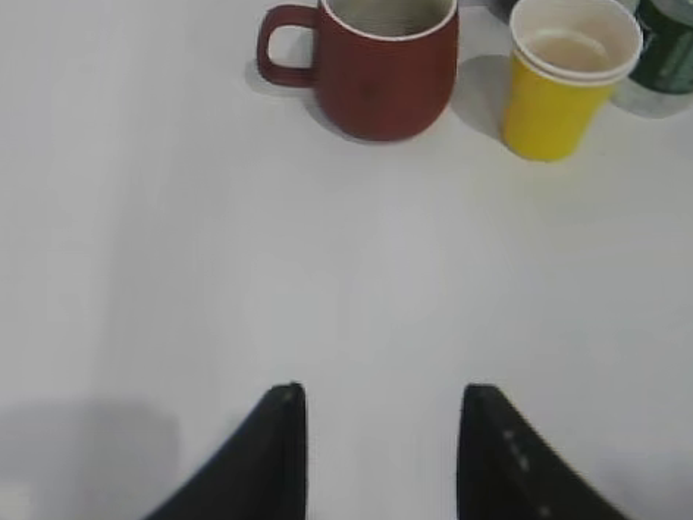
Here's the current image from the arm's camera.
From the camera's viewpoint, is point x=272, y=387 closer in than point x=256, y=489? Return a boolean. false
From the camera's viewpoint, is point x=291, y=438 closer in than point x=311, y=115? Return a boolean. true
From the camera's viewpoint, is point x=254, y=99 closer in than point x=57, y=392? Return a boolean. false
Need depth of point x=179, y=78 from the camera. 47.0 centimetres
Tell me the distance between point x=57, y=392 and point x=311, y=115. 22.0 centimetres
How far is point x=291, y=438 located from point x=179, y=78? 40.9 centimetres
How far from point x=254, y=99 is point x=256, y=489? 40.2 centimetres
